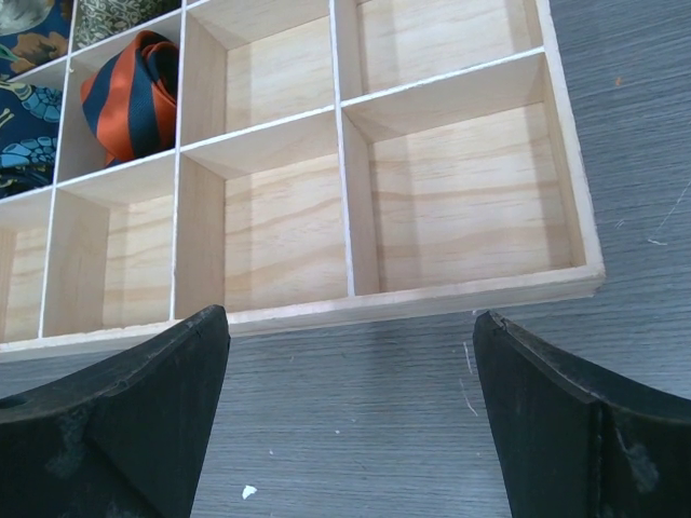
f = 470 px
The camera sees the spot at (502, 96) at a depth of 25.2cm.
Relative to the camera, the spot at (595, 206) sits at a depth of 23.9cm.
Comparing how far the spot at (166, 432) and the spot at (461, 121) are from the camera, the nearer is the spot at (166, 432).
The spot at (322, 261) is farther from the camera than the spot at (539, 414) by 19.4cm.
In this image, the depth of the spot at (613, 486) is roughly 6.8cm.
